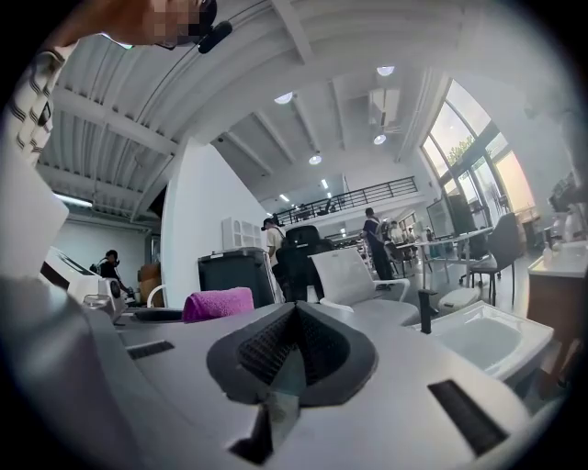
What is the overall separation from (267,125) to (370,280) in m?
5.847

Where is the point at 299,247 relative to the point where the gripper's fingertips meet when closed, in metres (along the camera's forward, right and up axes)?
(1.030, 0.050, -0.048)

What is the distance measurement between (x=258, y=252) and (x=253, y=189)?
6227 millimetres

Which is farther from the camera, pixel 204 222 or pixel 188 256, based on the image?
pixel 204 222

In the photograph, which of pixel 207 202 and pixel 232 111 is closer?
pixel 232 111

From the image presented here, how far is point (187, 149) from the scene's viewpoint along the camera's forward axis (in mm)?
1108

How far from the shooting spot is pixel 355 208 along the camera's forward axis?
18.259ft

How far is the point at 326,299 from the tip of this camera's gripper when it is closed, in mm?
839

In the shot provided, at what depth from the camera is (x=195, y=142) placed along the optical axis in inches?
47.35

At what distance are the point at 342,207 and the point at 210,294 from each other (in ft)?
20.942

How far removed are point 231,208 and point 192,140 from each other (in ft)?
5.762

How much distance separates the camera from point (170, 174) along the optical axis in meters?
1.494

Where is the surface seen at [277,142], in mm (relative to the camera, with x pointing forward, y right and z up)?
(5145, -698, 3848)

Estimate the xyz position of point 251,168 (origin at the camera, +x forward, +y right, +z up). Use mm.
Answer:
(6175, -2094, 3222)

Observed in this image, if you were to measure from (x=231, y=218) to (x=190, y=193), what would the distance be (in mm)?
1370

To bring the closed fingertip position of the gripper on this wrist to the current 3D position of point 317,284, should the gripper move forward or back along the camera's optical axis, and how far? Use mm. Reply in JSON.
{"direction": "forward", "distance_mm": 1026}

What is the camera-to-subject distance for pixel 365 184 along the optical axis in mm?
5623

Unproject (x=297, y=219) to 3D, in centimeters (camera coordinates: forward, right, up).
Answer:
(645.4, 11.6, 71.4)

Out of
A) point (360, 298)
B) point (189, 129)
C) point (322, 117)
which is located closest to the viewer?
point (360, 298)

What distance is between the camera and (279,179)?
21.264ft

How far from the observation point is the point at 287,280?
1.235 m

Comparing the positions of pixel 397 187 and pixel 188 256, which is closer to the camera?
pixel 188 256

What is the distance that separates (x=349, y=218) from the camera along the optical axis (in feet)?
18.333

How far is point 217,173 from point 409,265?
5036 millimetres

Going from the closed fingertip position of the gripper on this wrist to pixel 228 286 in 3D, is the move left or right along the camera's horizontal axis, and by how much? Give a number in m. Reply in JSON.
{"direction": "left", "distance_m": 0.536}

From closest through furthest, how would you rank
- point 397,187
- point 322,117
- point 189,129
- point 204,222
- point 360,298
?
point 360,298, point 189,129, point 204,222, point 322,117, point 397,187

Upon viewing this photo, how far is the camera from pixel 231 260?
3.565 feet
